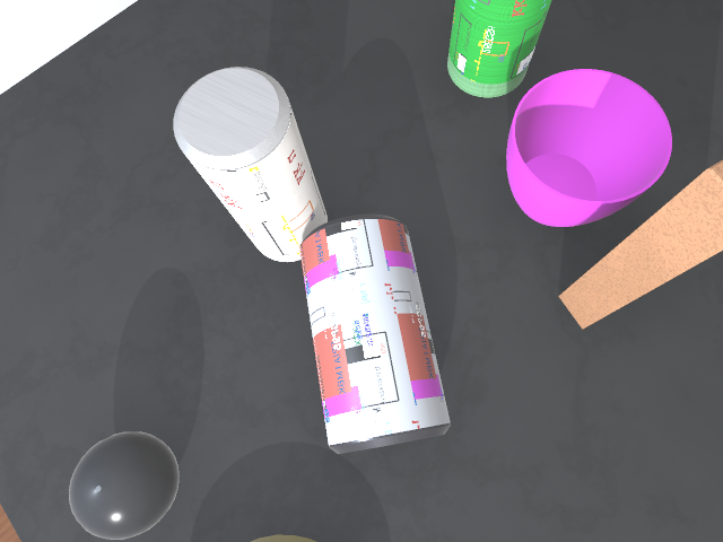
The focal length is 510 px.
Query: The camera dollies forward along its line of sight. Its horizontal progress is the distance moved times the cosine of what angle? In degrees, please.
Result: 72 degrees
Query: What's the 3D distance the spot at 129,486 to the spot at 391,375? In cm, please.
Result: 14.4 cm
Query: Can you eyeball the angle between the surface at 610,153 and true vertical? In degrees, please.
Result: 17 degrees
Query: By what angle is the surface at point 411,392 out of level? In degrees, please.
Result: 27 degrees
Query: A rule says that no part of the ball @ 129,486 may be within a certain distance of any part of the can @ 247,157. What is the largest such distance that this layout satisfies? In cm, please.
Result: 12.6 cm
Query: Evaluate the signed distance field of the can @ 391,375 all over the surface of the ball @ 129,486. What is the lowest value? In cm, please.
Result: 8.7 cm
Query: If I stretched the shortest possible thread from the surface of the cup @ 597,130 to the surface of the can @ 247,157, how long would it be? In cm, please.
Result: 11.2 cm
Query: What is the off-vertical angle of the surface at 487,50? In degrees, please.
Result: 0 degrees
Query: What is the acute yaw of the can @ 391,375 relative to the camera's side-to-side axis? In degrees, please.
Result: 80 degrees
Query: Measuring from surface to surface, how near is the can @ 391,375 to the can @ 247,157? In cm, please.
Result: 0.4 cm
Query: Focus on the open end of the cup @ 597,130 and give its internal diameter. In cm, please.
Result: 8.2 cm
